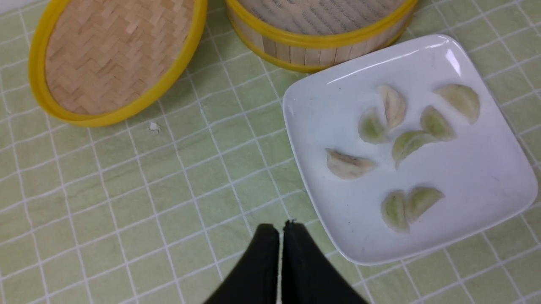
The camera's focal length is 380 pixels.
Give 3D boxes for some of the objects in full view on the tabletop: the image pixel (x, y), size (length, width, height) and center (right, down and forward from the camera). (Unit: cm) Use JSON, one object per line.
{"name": "white square plate", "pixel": [486, 179], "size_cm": [23.6, 23.4, 2.2], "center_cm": [15.0, -0.8, 44.2]}

